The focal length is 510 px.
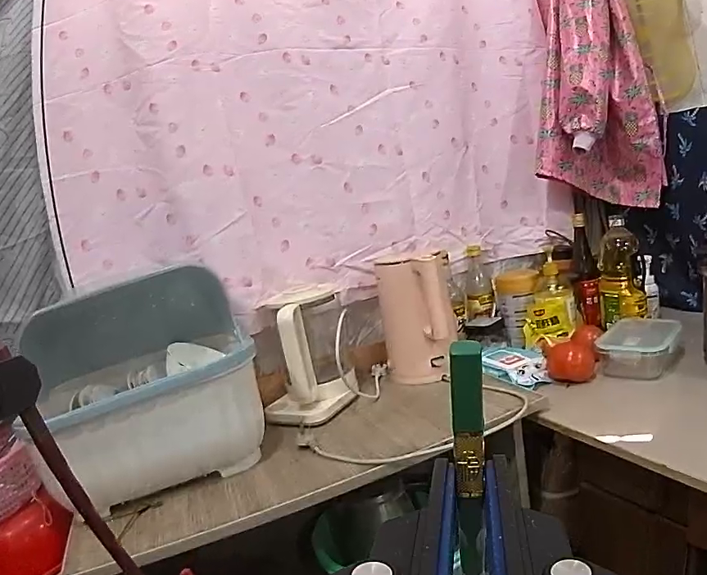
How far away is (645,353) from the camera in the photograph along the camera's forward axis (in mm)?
769

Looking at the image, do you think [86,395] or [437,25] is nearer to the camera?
[86,395]

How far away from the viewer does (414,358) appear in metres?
0.957

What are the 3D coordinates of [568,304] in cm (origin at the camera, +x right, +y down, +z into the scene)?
(43.7, 3.0, 97.6)

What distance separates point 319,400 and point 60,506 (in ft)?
1.710

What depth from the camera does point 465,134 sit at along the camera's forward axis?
3.751ft

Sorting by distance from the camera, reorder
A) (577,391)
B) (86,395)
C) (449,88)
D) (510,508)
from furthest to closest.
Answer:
(449,88) → (577,391) → (86,395) → (510,508)

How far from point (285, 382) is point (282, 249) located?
0.254 m

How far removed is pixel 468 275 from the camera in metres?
1.151

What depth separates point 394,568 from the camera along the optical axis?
0.243ft

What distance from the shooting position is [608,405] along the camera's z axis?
73.8 cm

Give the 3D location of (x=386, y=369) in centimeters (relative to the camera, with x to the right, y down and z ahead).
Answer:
(6.7, 17.1, 105.5)

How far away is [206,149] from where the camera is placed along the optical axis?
90.8cm

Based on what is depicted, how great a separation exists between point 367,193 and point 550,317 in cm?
45.5

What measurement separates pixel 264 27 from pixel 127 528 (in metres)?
0.908

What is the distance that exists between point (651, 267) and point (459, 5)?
853 mm

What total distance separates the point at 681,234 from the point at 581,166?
31.0 cm

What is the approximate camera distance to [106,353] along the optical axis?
2.752 feet

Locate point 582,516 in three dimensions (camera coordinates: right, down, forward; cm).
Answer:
(45.6, 46.7, 88.6)

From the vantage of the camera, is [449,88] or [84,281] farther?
[449,88]

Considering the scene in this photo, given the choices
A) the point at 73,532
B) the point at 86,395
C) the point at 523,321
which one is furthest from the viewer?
the point at 523,321

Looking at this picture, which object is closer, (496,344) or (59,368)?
(59,368)

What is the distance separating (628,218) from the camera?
1.207 m
